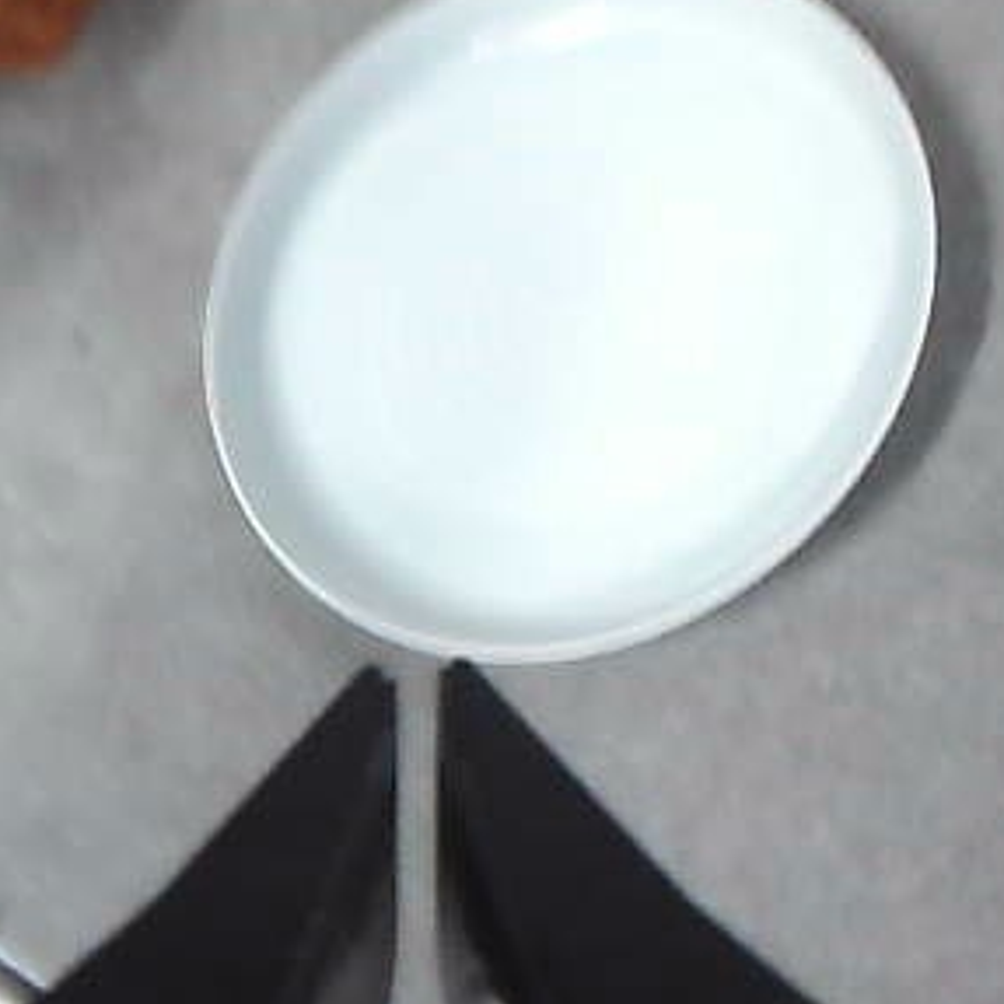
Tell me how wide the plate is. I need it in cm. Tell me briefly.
I'd estimate 18.5 cm.
